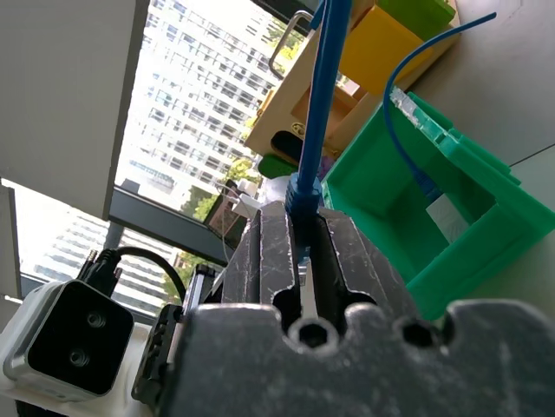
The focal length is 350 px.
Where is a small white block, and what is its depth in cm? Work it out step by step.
Location: (447, 213)
Opposite edges: (438, 226), (457, 210)
Apparent size = √((457 - 438)² + (226 - 210)²) = 25 px
Real size ≈ 1.7 cm
Distance = focal length × real size / apparent size = 350 × 1.7 / 25 = 23.8 cm
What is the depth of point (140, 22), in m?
0.662
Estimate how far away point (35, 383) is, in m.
0.144
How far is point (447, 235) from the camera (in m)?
0.240
